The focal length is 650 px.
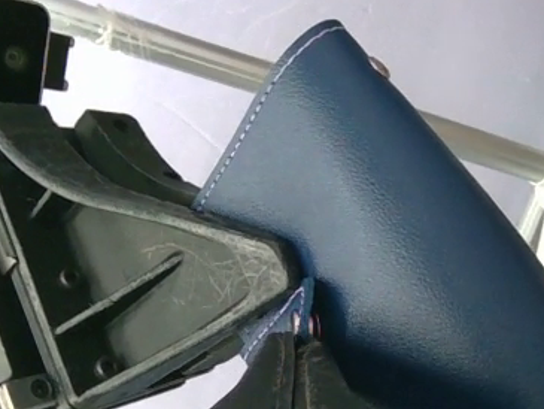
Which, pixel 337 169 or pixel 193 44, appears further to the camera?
pixel 193 44

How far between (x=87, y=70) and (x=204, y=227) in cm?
41.4

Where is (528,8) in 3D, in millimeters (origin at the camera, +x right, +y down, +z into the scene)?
(228, -173, 579)

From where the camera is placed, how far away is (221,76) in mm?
398

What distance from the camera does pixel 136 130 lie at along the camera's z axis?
0.243m

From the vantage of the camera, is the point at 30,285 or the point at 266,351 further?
the point at 30,285

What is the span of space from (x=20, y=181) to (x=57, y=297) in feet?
0.130

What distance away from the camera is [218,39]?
0.549m

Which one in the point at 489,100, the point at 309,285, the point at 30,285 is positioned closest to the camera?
the point at 309,285

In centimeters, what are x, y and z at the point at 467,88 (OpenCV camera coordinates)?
(17.8, -10.4, 59.0)

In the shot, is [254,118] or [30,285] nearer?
[254,118]

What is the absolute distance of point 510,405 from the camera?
0.122 m

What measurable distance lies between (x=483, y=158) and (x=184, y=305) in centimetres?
33.2

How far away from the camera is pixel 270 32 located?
0.554 metres

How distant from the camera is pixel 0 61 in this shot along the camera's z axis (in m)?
0.239

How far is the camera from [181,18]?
541mm

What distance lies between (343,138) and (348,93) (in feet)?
0.033

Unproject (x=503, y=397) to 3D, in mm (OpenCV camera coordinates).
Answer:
(46, 38, 123)

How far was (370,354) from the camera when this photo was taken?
139mm

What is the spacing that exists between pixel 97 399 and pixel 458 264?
0.107 m

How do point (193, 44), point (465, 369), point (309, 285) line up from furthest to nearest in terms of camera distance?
point (193, 44), point (309, 285), point (465, 369)

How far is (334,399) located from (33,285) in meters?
0.120

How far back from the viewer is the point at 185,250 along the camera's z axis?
170mm
